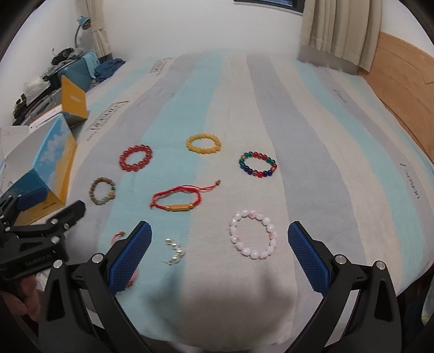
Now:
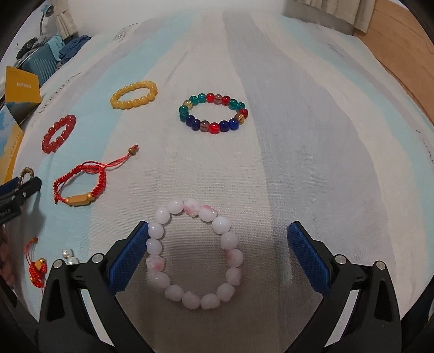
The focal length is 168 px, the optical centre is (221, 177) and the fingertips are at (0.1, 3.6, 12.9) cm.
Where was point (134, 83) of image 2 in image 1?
[200, 134]
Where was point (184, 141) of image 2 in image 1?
[244, 180]
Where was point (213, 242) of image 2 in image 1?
[262, 229]
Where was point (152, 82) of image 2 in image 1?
[215, 136]
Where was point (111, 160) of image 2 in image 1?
[203, 186]
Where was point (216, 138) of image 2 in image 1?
[261, 180]
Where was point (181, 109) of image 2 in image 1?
[240, 161]
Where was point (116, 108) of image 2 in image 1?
[192, 151]
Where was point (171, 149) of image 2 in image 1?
[238, 184]
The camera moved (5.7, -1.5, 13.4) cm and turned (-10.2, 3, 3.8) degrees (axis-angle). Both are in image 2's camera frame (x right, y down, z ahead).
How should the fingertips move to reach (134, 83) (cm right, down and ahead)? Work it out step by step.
Match in image 1: (200, 134)
Lens distortion: too large to triangulate
Depth by eye ≈ 19.2 cm
Right of the camera ≈ -12.7 cm
Down from the camera ≈ -13.6 cm
From the fingertips = (right, down, depth) - fingertips = (-12.7, -13.6, 19.2) - (0.1, 3.6, 12.9) = (-12.8, -17.2, 6.3) cm
Would closing now pinch that exact spot? no
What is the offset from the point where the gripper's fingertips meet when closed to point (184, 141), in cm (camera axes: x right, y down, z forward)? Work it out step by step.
Match in image 1: (244, 180)
Lens distortion: too large to triangulate
Depth by eye ≈ 14.5 cm
Right of the camera = (x - centre x) × depth / focal length = (184 - 221) × 14.5 / 168 = -3.2 cm
Down from the camera = (y - centre y) × depth / focal length = (141 - 177) × 14.5 / 168 = -3.1 cm
From the fingertips = (right, down, depth) - fingertips = (-3.2, -3.1, 14.5) - (0.1, 3.6, 12.9) = (-3.3, -6.7, 1.6) cm
Would closing now pinch that exact spot? no
